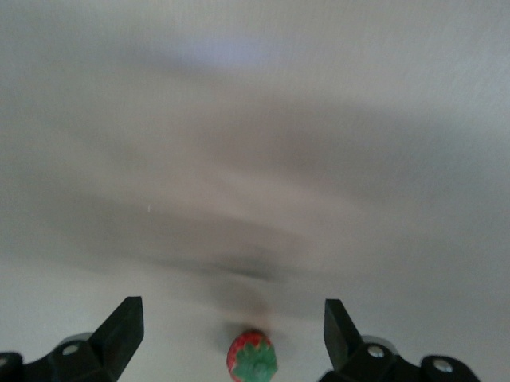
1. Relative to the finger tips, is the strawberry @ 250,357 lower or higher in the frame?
In the frame, the strawberry @ 250,357 appears lower than the finger tips.
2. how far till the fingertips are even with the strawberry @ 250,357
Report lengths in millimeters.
The strawberry @ 250,357 is 17mm ahead.
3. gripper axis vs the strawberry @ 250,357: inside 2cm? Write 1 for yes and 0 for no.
0
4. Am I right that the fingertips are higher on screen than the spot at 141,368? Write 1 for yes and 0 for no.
1.
